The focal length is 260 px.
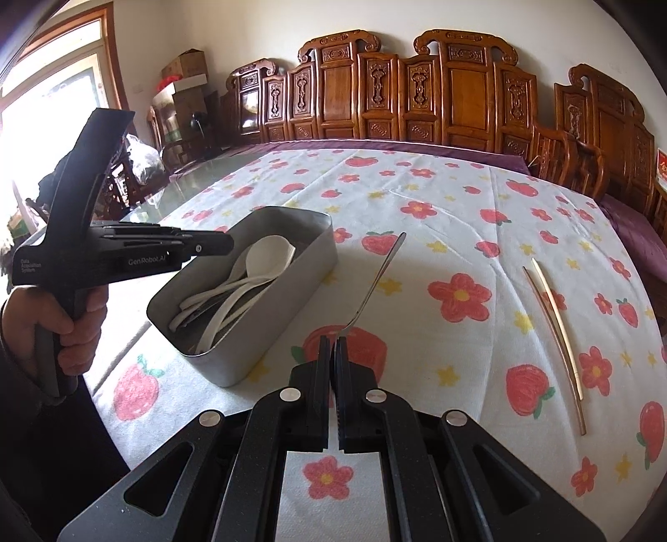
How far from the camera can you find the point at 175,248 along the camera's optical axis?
0.437 feet

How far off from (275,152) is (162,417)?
2.717ft

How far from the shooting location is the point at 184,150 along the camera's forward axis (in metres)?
1.466

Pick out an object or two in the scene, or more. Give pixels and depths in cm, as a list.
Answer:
- steel spoon (376, 279): 27.3 cm
- tin (292, 292): 23.5 cm

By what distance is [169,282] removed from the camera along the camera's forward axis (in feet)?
0.774

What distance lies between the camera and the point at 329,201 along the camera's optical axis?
0.427m

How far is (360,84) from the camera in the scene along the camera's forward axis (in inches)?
41.84

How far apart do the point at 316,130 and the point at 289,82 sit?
407 mm

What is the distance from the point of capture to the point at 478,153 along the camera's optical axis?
2.926 feet

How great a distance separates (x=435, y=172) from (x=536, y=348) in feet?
1.402

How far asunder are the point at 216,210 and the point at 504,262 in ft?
1.714

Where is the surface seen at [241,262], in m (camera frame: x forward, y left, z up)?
(0.310, 0.114, 0.024)

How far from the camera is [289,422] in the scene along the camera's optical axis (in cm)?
7.1

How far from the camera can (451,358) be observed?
19.2cm

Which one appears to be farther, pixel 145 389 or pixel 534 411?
pixel 145 389

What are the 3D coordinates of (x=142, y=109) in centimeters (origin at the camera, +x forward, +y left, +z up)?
(132.6, 157.8, 143.9)

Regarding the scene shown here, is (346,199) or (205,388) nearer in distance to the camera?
(205,388)

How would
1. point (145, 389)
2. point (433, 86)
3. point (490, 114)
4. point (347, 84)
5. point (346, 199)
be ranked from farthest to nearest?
point (347, 84), point (433, 86), point (490, 114), point (346, 199), point (145, 389)
